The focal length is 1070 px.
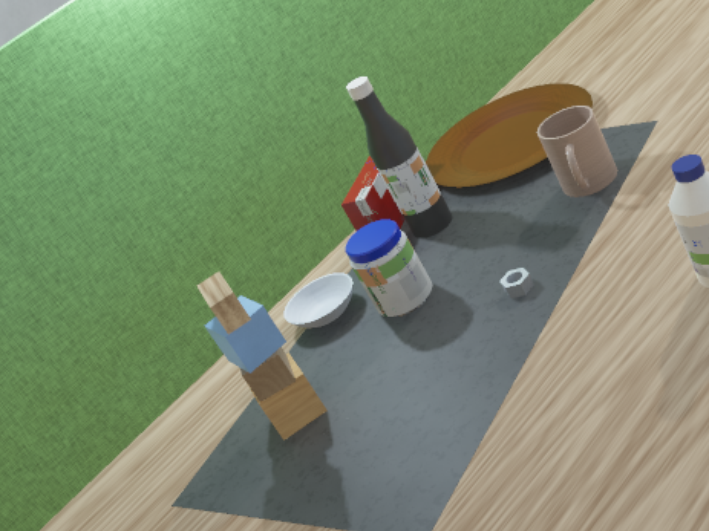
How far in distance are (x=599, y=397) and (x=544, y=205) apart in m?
0.393

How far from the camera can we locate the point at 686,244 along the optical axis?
1.064 m

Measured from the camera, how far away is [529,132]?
5.071ft

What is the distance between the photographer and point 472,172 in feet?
5.004

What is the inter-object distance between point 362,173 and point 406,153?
130 mm

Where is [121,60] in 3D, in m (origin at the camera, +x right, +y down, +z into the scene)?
(-0.334, -0.295, 1.552)

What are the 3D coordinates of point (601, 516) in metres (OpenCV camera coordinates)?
(0.210, 0.214, 0.913)

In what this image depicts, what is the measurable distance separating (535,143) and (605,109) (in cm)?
11.1

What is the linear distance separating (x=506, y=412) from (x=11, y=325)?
750 mm

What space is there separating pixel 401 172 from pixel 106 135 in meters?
0.449

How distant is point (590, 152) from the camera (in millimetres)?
1308

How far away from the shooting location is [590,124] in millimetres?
1299

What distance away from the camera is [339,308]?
4.458ft

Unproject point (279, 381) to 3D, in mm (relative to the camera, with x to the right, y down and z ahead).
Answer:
(-82, 128, 1195)

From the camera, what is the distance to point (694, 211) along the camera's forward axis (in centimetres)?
102.8

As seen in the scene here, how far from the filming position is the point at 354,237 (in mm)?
1314

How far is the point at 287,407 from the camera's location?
1.213 m
